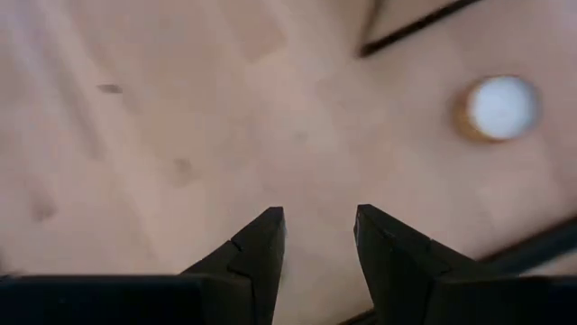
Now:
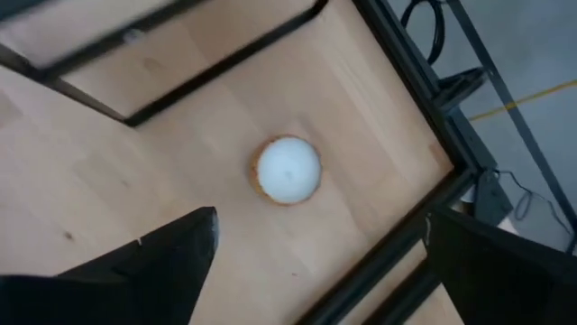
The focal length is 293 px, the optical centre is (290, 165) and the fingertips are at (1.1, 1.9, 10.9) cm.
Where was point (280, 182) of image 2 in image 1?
[494, 116]
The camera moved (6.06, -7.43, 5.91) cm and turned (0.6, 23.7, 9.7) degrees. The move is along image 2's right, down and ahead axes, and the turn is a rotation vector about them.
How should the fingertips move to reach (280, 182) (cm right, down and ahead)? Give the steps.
Same point in image 1: (494, 116)
Lens distortion: small
Corrected for the turn = (494, 116) rotated by (-0.6, -23.7, -9.7) degrees = (339, 108)
Parallax in y = 108 − 182 = -74 px
Pixels from centre = 108 − 165 = -57 px
Depth = (focal length × move down − pixels from centre × move ahead) / parallax = (293 × (-7.43) − (-57) × 5.91) / (-74) = (-2176.99 − (-336.87)) / (-74) = -1840.12 / (-74) = 24.9 cm
Right of the camera = (x − centre x) × depth / focal length = (280 − 290) × 24.9 / 293 = -0.8 cm
Down from the camera = (y − centre y) × depth / focal length = (182 − 165) × 24.9 / 293 = 1.4 cm
From the fingertips = (right, down, depth) − fingertips = (-0.8, 1.4, 24.9) − (1.1, 1.9, 10.9) = (-1.9, -0.5, 14.0) cm
If I closed now, would that point be between the fingertips? no
